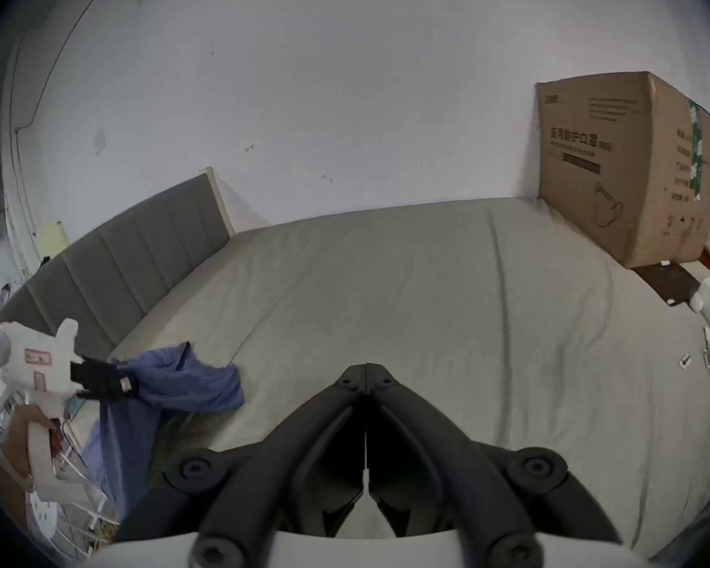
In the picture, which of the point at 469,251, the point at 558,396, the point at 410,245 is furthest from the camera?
the point at 410,245

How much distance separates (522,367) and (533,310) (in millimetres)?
134

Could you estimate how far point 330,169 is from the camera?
37.60 inches

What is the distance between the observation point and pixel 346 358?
1.307 feet

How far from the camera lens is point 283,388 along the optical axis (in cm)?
36.9

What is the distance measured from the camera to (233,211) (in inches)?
45.14

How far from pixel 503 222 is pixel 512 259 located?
23.8 centimetres

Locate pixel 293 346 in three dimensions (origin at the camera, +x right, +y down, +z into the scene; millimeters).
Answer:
(-114, 117, 444)

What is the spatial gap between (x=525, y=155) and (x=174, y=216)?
1465 millimetres

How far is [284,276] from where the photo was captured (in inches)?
26.44

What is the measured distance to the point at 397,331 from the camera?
0.424m

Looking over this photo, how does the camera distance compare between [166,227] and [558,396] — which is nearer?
[558,396]

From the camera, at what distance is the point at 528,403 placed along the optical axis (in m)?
0.251

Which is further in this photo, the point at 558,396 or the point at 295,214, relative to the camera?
the point at 295,214

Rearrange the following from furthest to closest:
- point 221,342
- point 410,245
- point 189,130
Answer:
point 189,130 > point 410,245 > point 221,342

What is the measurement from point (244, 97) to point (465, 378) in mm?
1237

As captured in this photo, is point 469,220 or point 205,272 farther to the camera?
point 205,272

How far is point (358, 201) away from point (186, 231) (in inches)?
29.88

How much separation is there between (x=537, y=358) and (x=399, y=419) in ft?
1.155

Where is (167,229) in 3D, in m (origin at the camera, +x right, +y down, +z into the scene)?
(-0.745, -0.200, 0.780)

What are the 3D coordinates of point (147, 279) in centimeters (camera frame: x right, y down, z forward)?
(-75.2, -0.1, 69.3)

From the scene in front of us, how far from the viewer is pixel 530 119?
66.7cm

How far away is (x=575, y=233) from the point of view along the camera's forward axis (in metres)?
0.539
